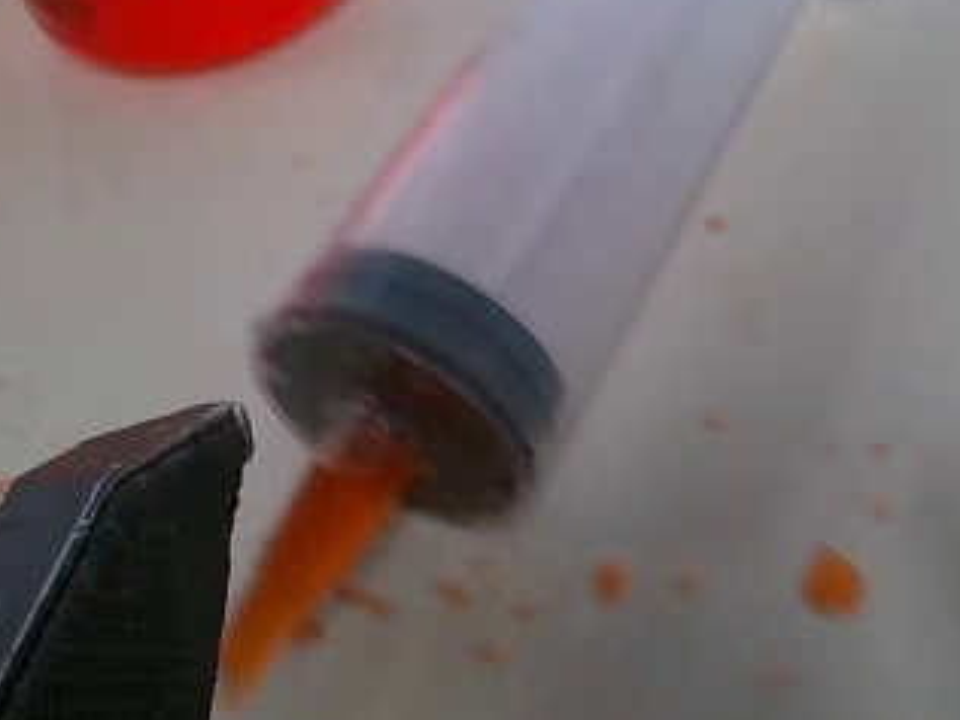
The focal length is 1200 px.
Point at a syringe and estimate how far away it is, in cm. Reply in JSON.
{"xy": [457, 320], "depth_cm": 14.0}
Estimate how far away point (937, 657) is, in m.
0.126
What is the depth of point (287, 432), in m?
0.152
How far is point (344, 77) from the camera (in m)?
0.199
